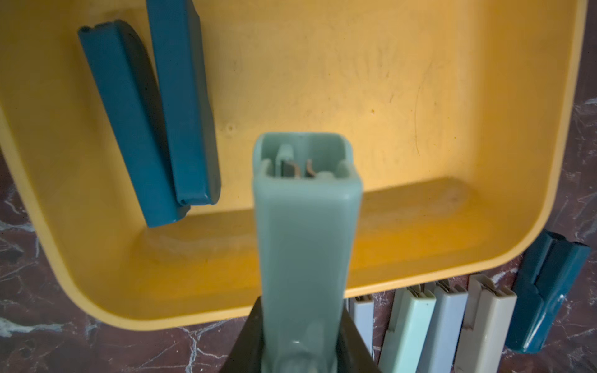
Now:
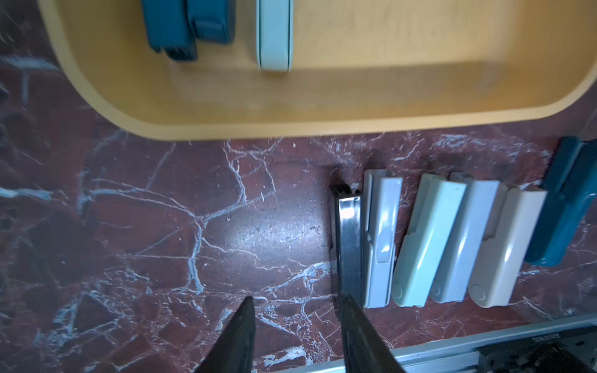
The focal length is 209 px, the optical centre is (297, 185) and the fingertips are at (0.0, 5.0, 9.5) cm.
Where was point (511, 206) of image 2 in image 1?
[485, 306]
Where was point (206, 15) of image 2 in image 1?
[191, 193]
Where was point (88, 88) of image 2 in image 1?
[85, 301]
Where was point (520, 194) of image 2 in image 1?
[492, 299]
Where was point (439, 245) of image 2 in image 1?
[416, 350]
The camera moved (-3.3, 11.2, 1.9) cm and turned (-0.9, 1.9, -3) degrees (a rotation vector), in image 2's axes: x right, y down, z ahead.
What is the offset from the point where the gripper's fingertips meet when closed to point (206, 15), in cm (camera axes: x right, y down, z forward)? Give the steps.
In image 1: (191, 193)
Lens distortion: small
With the camera's turn undone = (191, 193) rotated by (0.9, -1.9, 3) degrees = (182, 184)
Disparity in y = 184 - 15 = 169 px
Pixels from centre = 184 - 185 = -1 px
Depth = (focal length × move down - pixels from centre × move ahead) / disparity = (209 × 11.2 - (-1) × 1.9) / 169 = (2340.8 - (-1.9)) / 169 = 2342.7 / 169 = 13.9 cm
Right of the camera ≈ -6.1 cm
Down from the camera ≈ -10.6 cm
From the fingertips = (right, down, depth) - fingertips = (-6.1, -10.6, 13.9) - (0.0, 5.0, 9.5) = (-6.1, -15.6, 4.4) cm
Between the fingers? no
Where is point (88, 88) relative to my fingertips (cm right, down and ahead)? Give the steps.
In image 1: (85, 301)
Lens distortion: small
With the camera's turn undone = (85, 301) rotated by (0.9, -1.9, 3) degrees = (66, 289)
Disparity in y = 289 - 88 = 201 px
Pixels from centre = 289 - 185 = 104 px
Depth = (focal length × move down - pixels from centre × move ahead) / disparity = (209 × 11.2 - 104 × 1.9) / 201 = (2340.8 - 197.6) / 201 = 2143.2 / 201 = 10.7 cm
Right of the camera ≈ -10.7 cm
Down from the camera ≈ -4.6 cm
From the fingertips = (right, down, depth) - fingertips = (-10.7, -4.6, 10.7) - (0.0, 5.0, 9.5) = (-10.7, -9.6, 1.2) cm
Between the fingers? no
